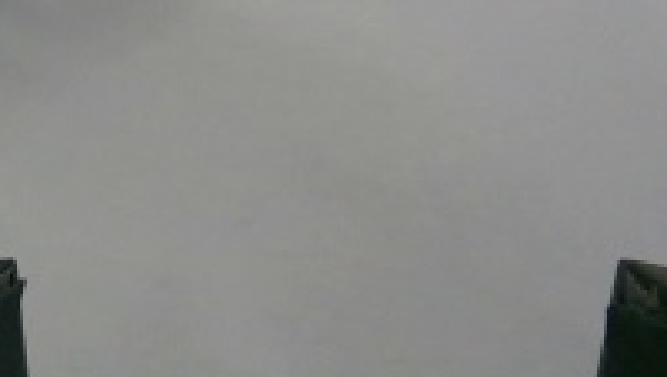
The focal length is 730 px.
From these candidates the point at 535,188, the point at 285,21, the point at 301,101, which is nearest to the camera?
the point at 535,188

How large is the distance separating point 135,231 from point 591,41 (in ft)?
0.486

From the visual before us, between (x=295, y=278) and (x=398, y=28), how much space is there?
0.100 metres

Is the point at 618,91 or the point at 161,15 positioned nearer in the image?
the point at 618,91

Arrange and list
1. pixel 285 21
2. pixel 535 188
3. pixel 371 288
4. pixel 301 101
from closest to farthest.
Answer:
pixel 371 288, pixel 535 188, pixel 301 101, pixel 285 21

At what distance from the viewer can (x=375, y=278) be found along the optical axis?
0.178m

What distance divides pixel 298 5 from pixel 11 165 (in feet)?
0.354

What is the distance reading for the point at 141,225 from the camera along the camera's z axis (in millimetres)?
188

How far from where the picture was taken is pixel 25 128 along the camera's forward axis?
213mm

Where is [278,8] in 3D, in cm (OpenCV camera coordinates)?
(-1.9, -6.0, 24.9)

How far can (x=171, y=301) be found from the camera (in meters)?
0.172

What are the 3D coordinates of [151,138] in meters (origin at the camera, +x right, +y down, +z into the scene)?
(-0.053, -0.015, 0.210)

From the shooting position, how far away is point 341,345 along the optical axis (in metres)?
0.165

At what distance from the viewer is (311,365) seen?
0.530ft

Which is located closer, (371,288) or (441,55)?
(371,288)

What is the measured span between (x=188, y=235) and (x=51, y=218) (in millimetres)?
39

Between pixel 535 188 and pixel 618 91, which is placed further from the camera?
pixel 618 91

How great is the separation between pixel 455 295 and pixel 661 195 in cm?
6.2

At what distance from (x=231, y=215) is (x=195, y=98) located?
0.048m

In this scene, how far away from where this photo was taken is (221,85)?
0.225m

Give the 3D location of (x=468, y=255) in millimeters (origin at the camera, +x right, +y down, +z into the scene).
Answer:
(32, 17, 182)

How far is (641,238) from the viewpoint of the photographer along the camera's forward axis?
18.6cm

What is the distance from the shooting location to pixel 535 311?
0.172 meters
